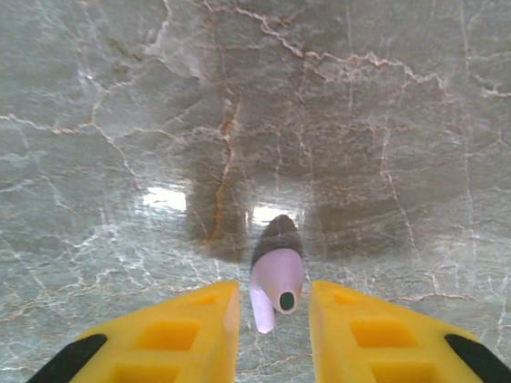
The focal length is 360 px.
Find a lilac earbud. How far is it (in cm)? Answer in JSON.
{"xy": [277, 282], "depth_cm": 9.1}
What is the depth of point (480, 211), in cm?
9.5
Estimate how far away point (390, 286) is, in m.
0.106
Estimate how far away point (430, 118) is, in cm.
8.4
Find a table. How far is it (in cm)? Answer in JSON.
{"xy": [342, 84], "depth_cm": 8.1}
